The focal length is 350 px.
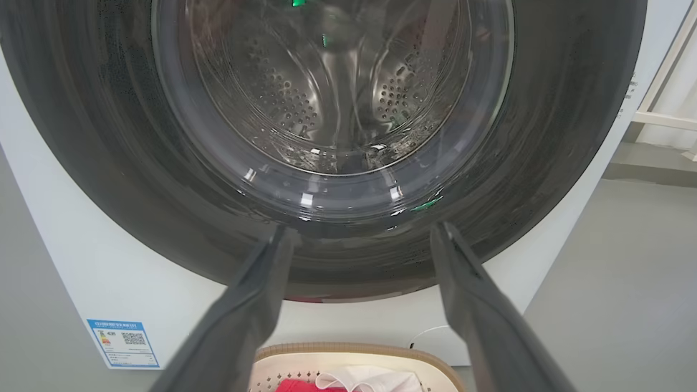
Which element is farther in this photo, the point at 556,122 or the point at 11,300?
the point at 11,300

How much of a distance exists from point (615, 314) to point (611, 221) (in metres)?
0.497

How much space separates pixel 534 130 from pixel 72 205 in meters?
0.461

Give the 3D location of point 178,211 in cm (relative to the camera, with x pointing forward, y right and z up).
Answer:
(36.0, -16.9, -1.6)

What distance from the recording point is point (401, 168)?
40.4cm

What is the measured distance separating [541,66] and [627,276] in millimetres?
933

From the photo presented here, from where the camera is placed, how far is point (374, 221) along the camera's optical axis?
40.7 centimetres

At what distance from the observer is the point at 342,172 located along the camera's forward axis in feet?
1.332

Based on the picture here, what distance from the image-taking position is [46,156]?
0.321m

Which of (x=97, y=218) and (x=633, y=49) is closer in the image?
(x=633, y=49)

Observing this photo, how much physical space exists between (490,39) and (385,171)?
6.87 inches

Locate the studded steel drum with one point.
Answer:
[286,102]

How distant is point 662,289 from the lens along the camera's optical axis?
893 mm

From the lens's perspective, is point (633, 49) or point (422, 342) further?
point (422, 342)

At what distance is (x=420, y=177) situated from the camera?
399 mm

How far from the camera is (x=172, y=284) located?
0.415 meters

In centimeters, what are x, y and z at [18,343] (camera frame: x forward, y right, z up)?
(51.8, -48.5, -21.7)

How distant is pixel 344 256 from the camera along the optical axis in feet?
1.346
